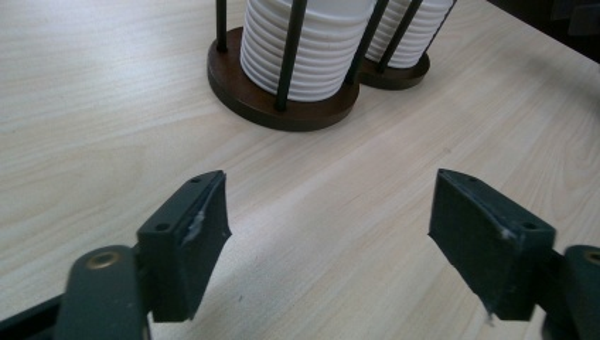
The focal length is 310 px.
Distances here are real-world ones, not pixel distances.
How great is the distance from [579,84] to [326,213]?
1.336 feet

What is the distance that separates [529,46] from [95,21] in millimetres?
497

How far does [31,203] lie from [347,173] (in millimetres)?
150

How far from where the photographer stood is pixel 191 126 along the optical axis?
0.17 m

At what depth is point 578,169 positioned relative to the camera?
0.826ft

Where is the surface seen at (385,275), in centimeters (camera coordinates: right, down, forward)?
(4.1, 5.1, 14.8)

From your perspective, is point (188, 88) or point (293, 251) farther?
point (188, 88)

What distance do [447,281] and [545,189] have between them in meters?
0.13

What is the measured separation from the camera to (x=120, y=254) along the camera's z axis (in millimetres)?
63

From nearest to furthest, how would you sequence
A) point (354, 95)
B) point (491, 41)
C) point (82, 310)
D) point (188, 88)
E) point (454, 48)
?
point (82, 310) < point (188, 88) < point (354, 95) < point (454, 48) < point (491, 41)

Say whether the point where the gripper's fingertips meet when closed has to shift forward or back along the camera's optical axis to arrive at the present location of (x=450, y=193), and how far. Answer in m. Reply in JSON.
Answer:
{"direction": "back", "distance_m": 0.025}

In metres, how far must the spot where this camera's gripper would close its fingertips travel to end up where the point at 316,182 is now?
0.06

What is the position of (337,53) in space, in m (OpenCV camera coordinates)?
(0.021, -0.067, 0.174)

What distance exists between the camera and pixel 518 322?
0.14 m

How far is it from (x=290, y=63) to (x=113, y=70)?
11.2cm

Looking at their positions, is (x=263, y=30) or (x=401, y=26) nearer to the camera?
(x=263, y=30)

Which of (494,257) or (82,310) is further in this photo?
(494,257)

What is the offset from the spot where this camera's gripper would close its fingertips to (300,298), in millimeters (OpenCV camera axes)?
(-9, 47, 17)

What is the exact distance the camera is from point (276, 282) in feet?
0.43

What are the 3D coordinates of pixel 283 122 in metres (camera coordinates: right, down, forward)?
(-0.010, -0.029, 0.185)

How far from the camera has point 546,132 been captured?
277 mm

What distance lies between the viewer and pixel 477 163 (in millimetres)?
221

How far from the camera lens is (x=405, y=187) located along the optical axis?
187mm

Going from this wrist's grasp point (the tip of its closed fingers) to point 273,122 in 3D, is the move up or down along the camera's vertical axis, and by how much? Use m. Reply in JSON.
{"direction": "up", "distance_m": 0.036}

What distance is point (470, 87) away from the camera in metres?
0.29

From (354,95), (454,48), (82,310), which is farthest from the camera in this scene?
(454,48)

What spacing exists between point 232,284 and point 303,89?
0.12 meters
